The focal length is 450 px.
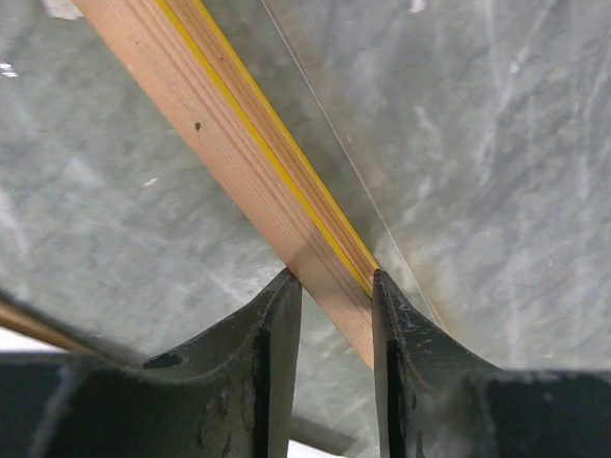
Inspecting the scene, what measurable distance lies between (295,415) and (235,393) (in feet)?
0.477

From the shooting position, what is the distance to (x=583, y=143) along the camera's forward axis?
141mm

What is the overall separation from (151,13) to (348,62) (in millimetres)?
52

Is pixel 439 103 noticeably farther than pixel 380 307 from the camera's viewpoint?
Yes

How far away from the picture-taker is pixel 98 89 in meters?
0.130

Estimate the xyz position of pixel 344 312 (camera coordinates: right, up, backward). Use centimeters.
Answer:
(1.3, -2.8, -15.0)

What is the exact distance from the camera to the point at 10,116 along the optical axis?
5.24 inches

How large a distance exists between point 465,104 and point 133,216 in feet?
0.361

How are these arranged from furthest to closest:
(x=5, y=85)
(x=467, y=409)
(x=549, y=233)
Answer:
1. (x=549, y=233)
2. (x=5, y=85)
3. (x=467, y=409)

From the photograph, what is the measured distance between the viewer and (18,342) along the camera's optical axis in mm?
170

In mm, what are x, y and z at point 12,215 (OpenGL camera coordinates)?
(-89, 4, -148)

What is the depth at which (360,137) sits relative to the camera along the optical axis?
0.454 ft

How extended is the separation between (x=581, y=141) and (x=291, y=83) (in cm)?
9.7

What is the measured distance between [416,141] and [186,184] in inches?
2.87

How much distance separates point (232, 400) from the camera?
0.214ft

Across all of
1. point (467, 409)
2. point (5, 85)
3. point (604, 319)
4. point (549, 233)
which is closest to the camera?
point (467, 409)

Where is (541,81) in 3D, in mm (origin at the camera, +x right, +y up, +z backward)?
(73, 45, -131)

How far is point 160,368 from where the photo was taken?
72 mm

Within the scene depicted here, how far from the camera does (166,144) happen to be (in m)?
0.138

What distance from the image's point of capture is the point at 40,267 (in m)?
0.158

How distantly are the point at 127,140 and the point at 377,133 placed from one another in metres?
0.074

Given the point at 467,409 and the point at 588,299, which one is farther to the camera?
the point at 588,299

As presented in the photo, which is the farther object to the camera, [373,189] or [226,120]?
[373,189]
